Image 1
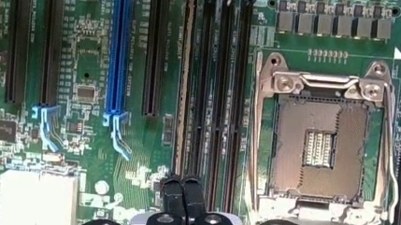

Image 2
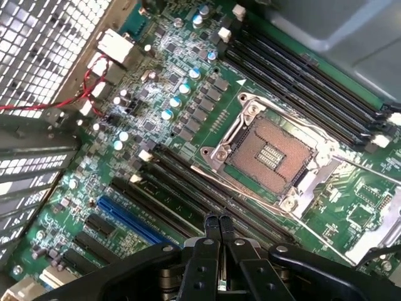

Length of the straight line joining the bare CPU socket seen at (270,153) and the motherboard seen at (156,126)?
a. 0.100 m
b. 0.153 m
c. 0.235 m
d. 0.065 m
a

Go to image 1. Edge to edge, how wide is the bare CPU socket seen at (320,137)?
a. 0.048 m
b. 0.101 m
a

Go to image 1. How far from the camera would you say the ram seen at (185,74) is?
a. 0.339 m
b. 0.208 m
b

